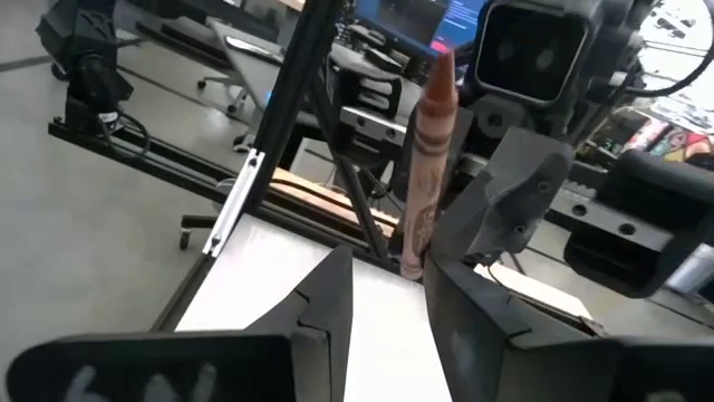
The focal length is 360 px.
Vertical offset of the brown paper-wrapped crayon at (437, 106) w.r.t. gripper axis, tool frame. Tell me briefly.
Target offset 48 mm up.
The brown paper-wrapped crayon at (437, 106), left or right of the fingertips, and how much? Reply in plain English.
For the brown paper-wrapped crayon at (437, 106): 7 mm to the right.
